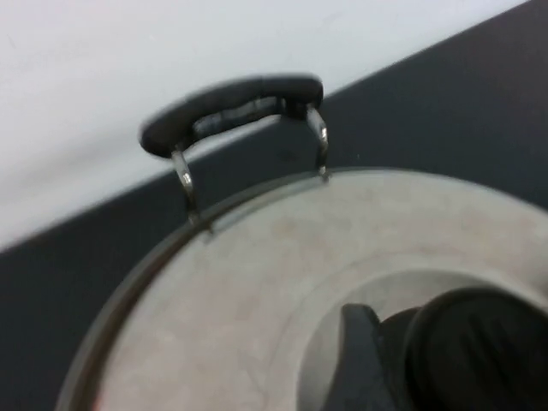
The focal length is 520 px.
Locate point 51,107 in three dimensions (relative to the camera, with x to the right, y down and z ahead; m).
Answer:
(-0.140, -0.068, 0.335)

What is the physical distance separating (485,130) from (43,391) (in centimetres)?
36.5

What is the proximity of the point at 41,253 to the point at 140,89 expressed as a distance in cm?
14.2

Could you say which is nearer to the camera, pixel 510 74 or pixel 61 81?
pixel 61 81

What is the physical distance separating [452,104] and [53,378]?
1.184ft

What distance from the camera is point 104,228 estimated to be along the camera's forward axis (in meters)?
0.40

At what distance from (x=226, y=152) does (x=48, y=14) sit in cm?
16.0

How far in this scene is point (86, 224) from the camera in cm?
40.0

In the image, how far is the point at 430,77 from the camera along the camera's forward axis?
0.46 metres

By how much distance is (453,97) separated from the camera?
43.8cm

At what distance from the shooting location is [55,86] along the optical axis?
0.33 metres

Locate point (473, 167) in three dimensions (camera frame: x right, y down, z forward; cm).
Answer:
(14.9, -3.3, 38.4)

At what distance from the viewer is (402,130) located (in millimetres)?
413

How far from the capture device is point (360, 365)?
0.08 m

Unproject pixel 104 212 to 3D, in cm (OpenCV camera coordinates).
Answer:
(-13.1, 0.0, 40.6)

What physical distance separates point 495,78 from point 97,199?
350 millimetres

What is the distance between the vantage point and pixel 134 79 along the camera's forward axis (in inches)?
13.86

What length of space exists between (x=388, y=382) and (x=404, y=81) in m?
0.41

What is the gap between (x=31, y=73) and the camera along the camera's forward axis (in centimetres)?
31.3
